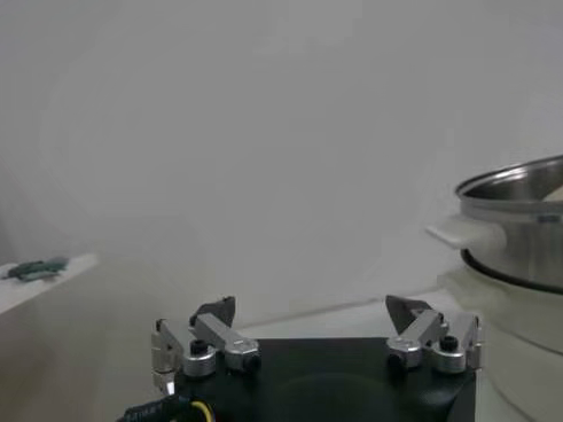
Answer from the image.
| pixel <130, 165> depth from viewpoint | 0.709 m |
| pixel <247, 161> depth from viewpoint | 0.691 m |
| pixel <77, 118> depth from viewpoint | 0.704 m |
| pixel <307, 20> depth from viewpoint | 0.648 m |
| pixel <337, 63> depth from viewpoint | 0.654 m |
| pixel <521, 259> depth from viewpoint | 0.311 m |
